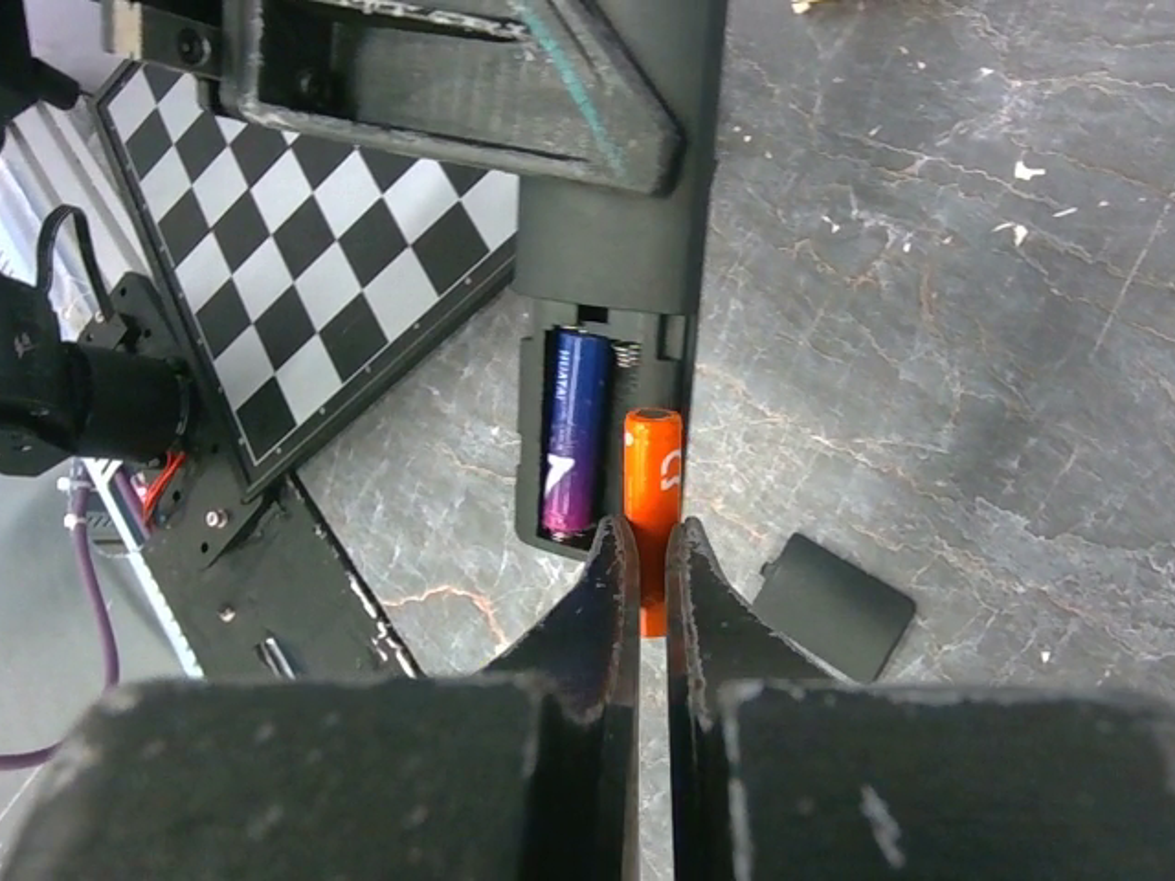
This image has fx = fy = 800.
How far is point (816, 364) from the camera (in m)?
0.331
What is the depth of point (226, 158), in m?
0.457
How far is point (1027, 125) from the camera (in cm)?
30.8
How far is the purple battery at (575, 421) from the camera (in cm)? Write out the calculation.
Real size ≈ 4.4 cm
Opposite edges: (565, 541), (584, 334)
Size in the image = √((584 − 565)² + (541 − 334)²) = 208 px
Depth = focal length × real size ÷ size in the image = 800 × 4.4 ÷ 208 = 16.9 cm
